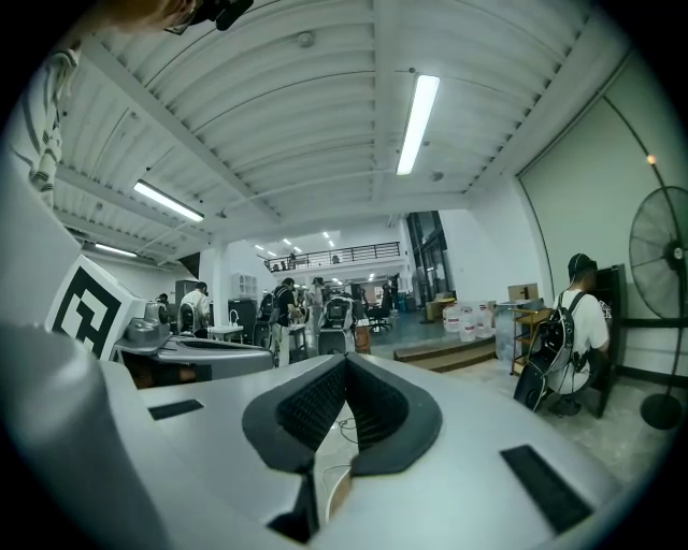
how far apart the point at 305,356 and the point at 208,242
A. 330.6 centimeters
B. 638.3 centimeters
A

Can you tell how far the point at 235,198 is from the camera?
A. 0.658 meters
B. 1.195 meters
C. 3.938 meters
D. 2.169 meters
D

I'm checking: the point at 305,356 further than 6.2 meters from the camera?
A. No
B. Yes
A

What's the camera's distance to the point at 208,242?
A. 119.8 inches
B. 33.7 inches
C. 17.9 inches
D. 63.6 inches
A

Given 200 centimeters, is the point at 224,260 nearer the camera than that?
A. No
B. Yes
A

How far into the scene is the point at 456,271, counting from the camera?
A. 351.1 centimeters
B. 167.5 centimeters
A

